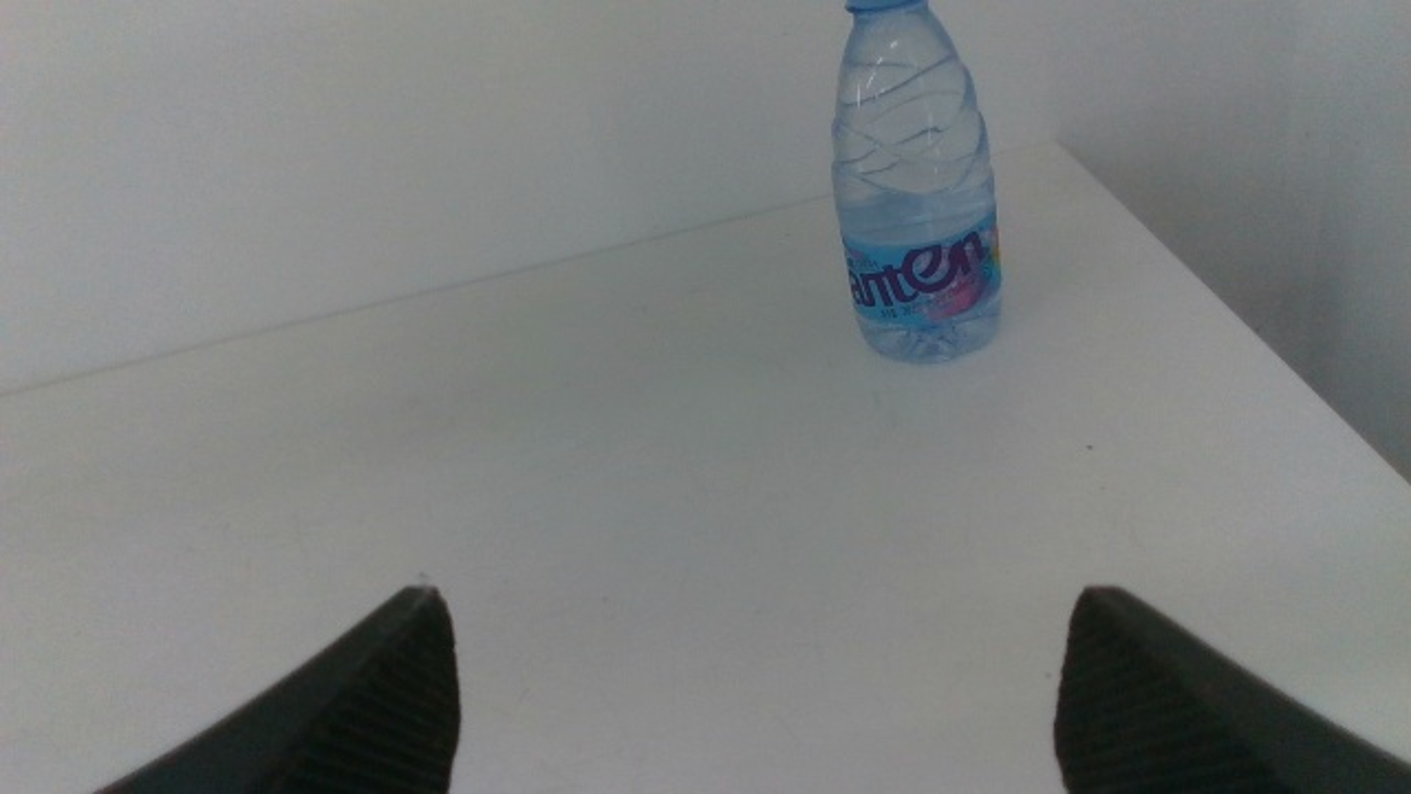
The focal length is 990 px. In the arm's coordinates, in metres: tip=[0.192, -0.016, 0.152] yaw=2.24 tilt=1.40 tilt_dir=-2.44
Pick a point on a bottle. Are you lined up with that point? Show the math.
Bottle: at (920, 188)
Spot straight below the gripper: below the picture
Gap right in the picture ≈ 0.068 m
Gap up in the picture ≈ 0.298 m
Picture right, in the arm's axes = (cos(yaw), sin(yaw)) = (cos(2.24), sin(2.24)) = (-0.620, 0.784)
Picture up, in the arm's axes = (-sin(yaw), cos(yaw)) = (-0.784, -0.620)
Move = gap right × picture right + gap up × picture up = 0.068 × (-0.620, 0.784) + 0.298 × (-0.784, -0.620) = (-0.276, -0.131) m
Target = tip + move = (0.192, -0.016) + (-0.276, -0.131) = (-0.084, -0.147) m
Length of the move = √((-0.276)² + (-0.131)²) = 0.306 m
Lined up (within 0.02 m)? 0.306 ≥ 0.02, so no
